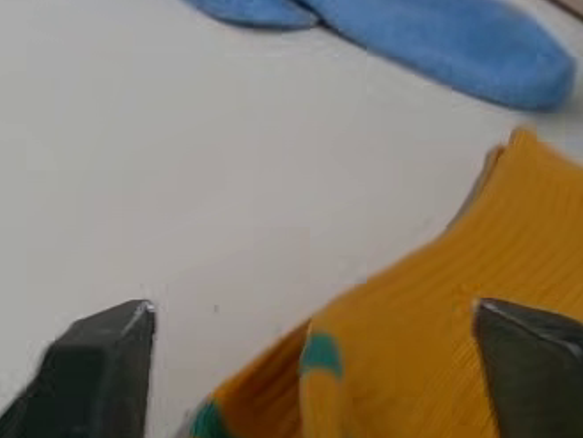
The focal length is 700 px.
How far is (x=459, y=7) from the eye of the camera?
1.042 feet

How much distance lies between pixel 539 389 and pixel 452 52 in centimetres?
23.2

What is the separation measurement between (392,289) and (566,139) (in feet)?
0.48

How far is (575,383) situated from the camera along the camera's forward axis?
0.07m

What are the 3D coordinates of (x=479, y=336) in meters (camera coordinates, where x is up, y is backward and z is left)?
(-0.016, -0.100, -0.026)

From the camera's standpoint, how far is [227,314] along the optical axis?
159 millimetres

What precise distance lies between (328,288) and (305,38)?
0.12 metres

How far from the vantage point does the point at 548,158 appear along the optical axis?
0.809 feet

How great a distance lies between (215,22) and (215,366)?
147 millimetres

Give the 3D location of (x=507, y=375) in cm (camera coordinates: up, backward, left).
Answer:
(-2.0, -9.0, -2.7)

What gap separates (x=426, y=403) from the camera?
0.15m

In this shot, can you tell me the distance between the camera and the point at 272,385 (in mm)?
144

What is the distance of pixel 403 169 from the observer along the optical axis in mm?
231

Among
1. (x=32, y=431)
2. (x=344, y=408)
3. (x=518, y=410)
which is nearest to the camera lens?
(x=32, y=431)

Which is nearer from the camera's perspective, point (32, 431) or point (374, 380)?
point (32, 431)

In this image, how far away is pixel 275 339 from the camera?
15.9cm

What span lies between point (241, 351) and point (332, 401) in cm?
3.3

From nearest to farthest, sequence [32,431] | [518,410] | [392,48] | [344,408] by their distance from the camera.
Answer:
[32,431]
[518,410]
[344,408]
[392,48]

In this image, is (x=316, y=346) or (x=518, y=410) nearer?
(x=518, y=410)

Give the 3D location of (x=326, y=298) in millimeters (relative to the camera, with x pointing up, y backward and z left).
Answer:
(-20, -176, -8)

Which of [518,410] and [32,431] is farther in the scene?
[518,410]

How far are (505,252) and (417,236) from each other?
0.03 metres

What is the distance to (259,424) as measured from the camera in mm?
137
